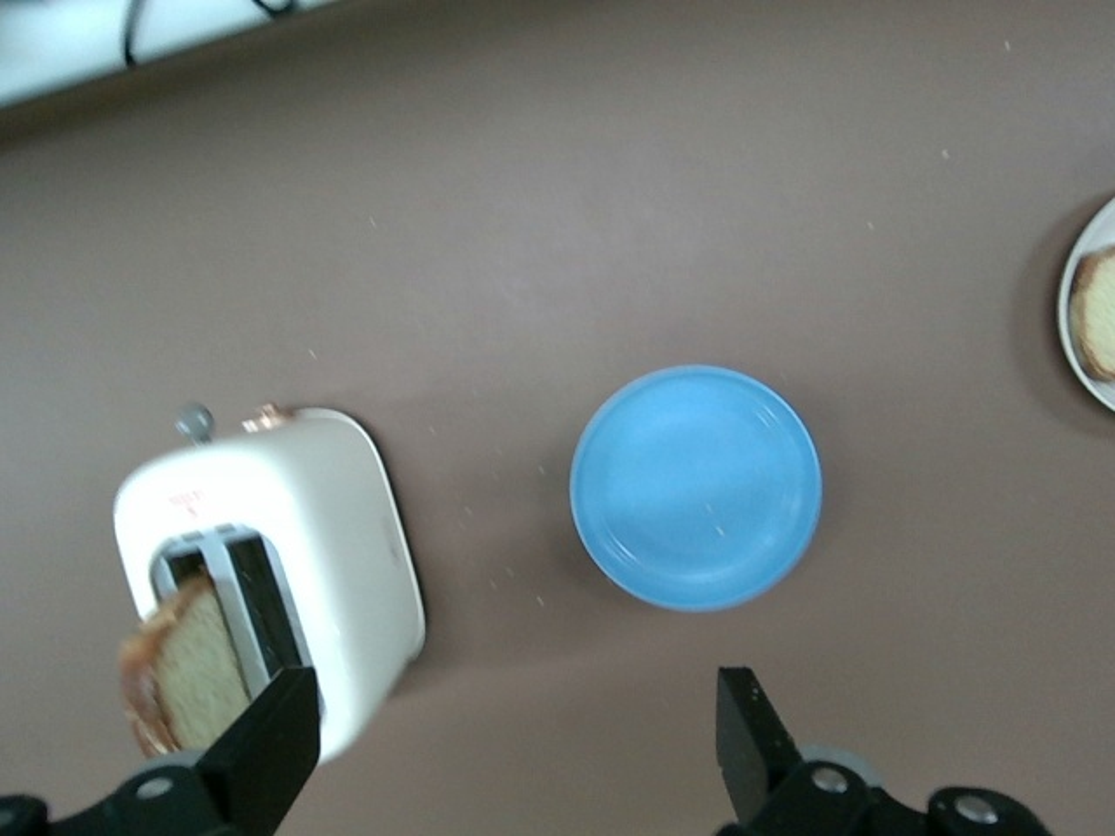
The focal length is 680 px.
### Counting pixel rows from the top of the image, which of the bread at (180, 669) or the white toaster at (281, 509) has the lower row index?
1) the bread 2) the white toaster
2

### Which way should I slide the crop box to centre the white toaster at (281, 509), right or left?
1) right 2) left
2

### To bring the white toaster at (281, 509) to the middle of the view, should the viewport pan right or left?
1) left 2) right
1

